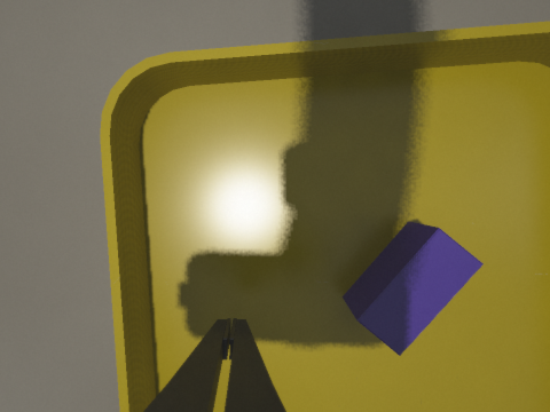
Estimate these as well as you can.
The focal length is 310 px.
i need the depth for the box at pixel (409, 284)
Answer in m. approximately 0.159 metres
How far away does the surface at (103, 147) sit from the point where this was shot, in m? approximately 0.159 metres
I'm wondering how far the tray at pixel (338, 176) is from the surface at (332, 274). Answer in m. approximately 0.061 metres
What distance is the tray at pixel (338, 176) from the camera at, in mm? approximately 195 millimetres
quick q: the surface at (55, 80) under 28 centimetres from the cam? yes
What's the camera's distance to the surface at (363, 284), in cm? approximately 18.4 centimetres
